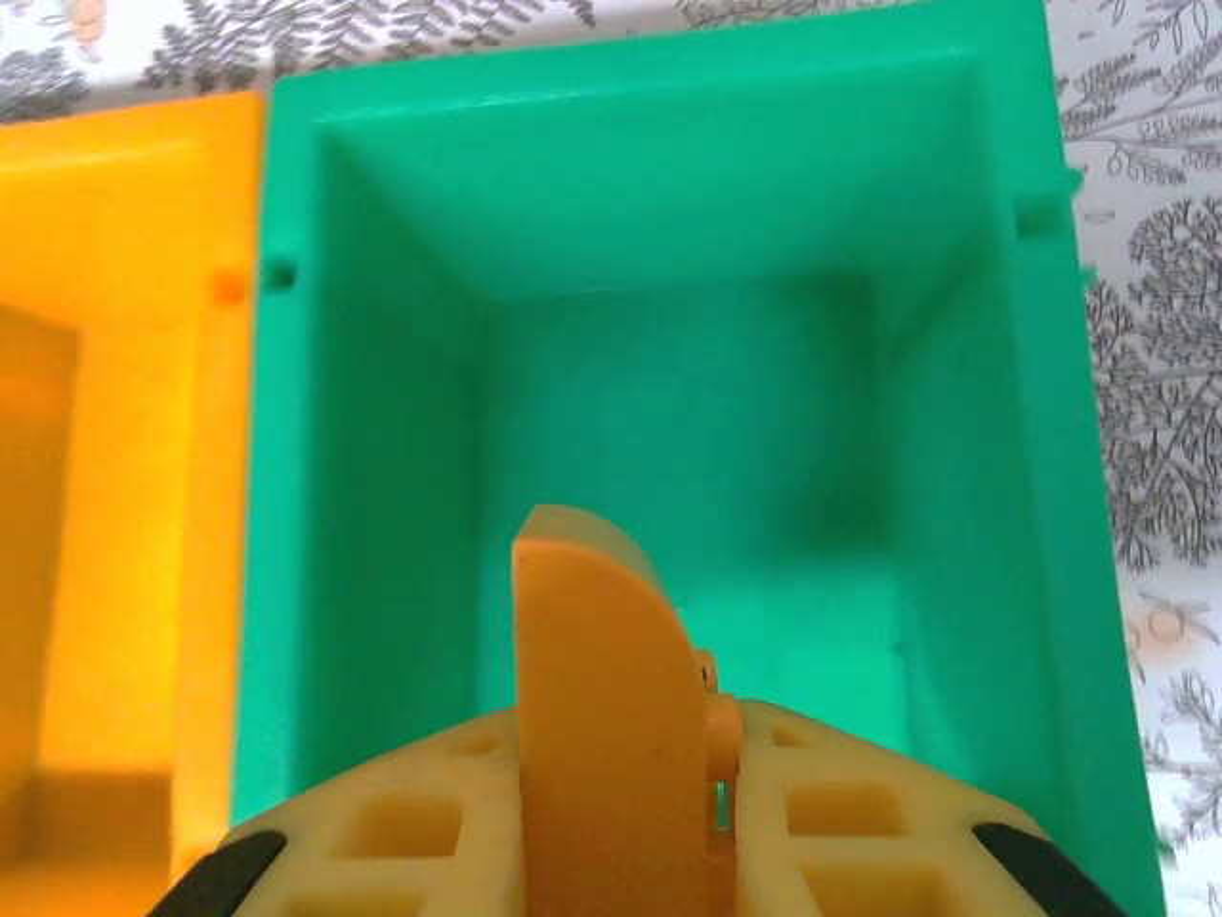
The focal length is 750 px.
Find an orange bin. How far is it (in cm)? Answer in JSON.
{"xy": [125, 205], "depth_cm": 13.9}
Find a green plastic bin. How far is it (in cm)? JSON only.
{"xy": [732, 291], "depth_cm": 18.0}
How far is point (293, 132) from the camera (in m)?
0.119
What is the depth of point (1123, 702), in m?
0.090
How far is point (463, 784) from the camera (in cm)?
7.1
